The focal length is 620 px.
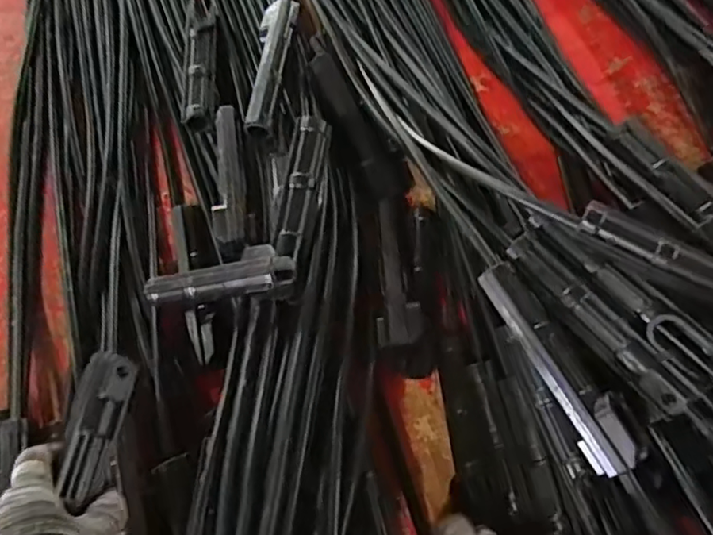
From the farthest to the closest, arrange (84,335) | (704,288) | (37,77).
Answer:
(37,77)
(84,335)
(704,288)

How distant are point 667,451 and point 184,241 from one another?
0.422 meters

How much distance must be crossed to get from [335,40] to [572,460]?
0.439 metres

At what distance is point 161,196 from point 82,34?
206 mm

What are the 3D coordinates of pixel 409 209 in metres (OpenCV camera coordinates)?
(0.049, -0.054, 0.576)

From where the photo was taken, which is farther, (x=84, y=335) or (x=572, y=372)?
(x=84, y=335)

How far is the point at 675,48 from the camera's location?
2.020ft

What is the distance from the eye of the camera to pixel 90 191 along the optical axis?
0.589 metres

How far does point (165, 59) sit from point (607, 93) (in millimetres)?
459

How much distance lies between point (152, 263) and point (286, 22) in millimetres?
265

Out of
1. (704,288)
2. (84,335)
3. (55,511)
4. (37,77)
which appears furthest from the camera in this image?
(37,77)

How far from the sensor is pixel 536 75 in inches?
23.91

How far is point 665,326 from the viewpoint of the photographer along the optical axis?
0.427 meters

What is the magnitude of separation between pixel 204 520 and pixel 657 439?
32.4cm

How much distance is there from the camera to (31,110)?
24.33 inches

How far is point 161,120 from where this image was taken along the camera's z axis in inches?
24.68

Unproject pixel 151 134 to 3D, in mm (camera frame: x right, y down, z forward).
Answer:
(-208, -134, 621)

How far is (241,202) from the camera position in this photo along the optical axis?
1.754ft

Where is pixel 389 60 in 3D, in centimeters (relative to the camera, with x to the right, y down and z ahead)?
(3.2, -20.2, 60.4)

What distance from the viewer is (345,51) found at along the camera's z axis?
0.610 meters

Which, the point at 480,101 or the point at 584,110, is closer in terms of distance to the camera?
the point at 584,110

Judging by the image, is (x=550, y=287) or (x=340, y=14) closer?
(x=550, y=287)

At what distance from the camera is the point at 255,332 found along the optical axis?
1.591 ft
